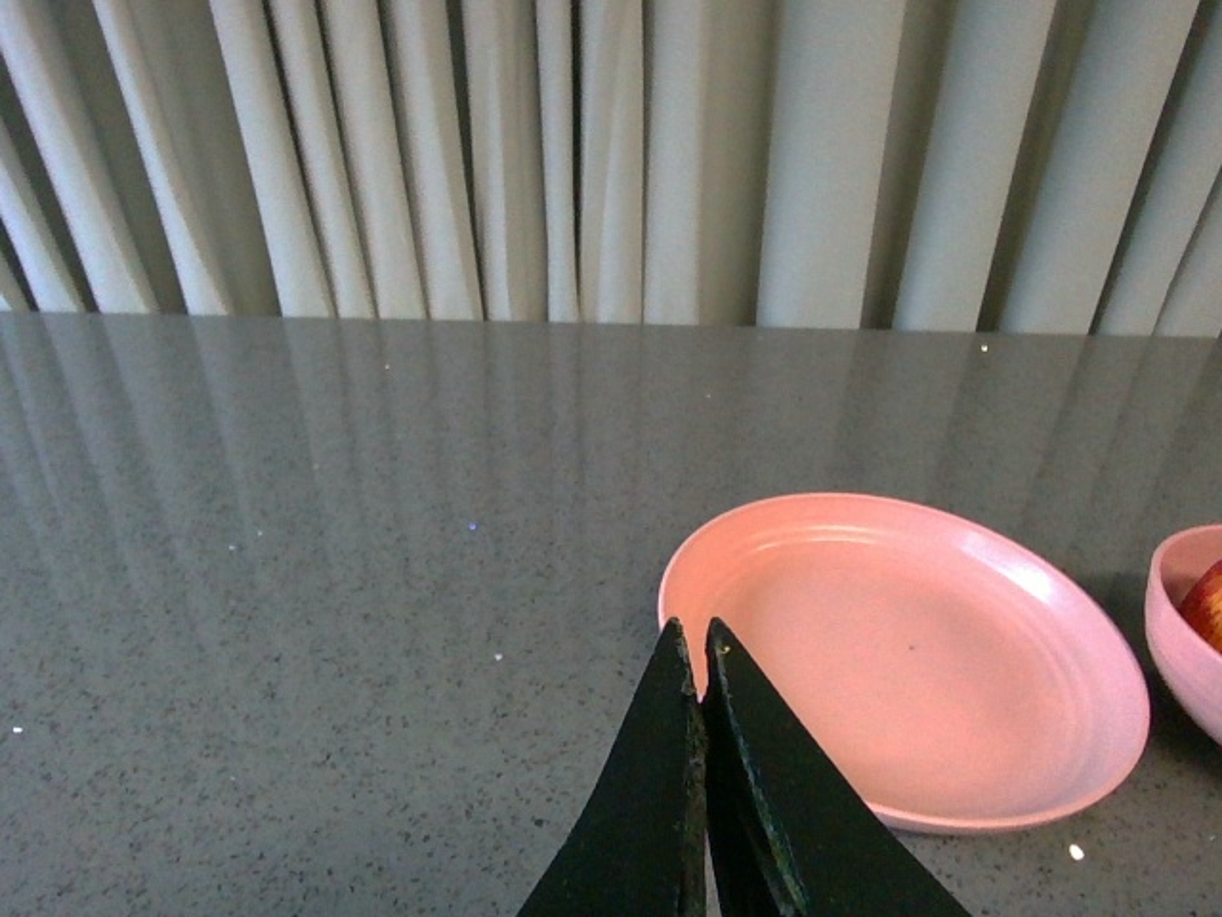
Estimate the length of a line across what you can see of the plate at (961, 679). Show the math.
Physical size ≈ 19.5 cm
Edges: (716, 518), (1110, 792)
Size in the image = √((1110 - 716)² + (792 - 518)²) = 480 px
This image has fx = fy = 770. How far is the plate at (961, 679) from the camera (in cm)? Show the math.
Distance = focal length · physical size / size in the image = 770 · 19.5 / 480 = 31.3 cm
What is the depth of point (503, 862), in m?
0.26
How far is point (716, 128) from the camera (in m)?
0.64
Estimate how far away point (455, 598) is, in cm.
38.0
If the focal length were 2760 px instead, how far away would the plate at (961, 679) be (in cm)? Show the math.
Distance = focal length · physical size / size in the image = 2760 · 19.5 / 480 = 112.1 cm
